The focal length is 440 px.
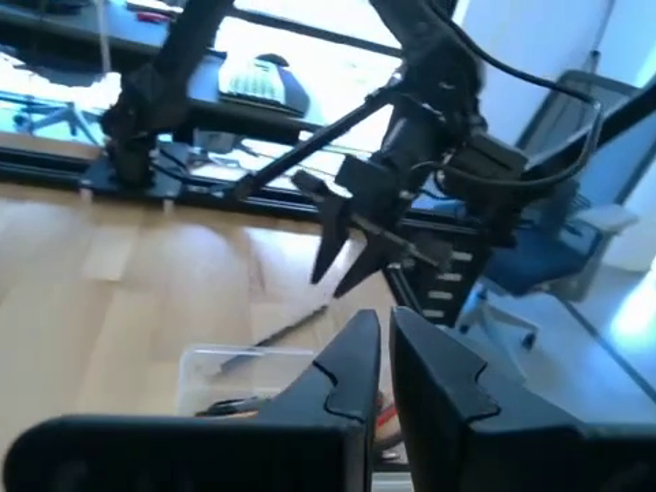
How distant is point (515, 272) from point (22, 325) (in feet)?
4.680

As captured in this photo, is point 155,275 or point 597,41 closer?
point 155,275

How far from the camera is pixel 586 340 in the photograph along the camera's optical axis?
2.237 meters

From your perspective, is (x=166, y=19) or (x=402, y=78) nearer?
(x=402, y=78)

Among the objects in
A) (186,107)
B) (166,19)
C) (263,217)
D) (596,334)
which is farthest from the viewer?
(596,334)

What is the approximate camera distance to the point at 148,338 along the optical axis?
0.421 metres

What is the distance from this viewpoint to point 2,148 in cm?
63.5

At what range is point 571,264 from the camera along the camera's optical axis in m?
1.643

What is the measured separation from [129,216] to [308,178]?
28.4 centimetres

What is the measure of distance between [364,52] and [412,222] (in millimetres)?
2939

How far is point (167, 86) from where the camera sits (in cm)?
54.8

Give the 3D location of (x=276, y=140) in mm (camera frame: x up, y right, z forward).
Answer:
(228, -111, 955)

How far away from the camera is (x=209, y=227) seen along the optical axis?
62.3cm

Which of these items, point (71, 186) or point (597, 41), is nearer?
point (71, 186)

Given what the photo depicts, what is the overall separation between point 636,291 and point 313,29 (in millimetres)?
2924

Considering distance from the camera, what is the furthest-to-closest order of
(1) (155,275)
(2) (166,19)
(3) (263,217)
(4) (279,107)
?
(2) (166,19)
(4) (279,107)
(3) (263,217)
(1) (155,275)

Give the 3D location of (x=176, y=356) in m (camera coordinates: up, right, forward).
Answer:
(-0.103, -0.141, 0.412)

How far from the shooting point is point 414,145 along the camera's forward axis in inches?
16.77

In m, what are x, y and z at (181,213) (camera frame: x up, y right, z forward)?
(0.046, -0.212, 0.637)

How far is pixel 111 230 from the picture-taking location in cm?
55.8

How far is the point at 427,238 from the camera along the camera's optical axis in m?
0.416

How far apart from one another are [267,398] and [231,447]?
0.380 m

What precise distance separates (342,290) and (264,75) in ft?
2.806
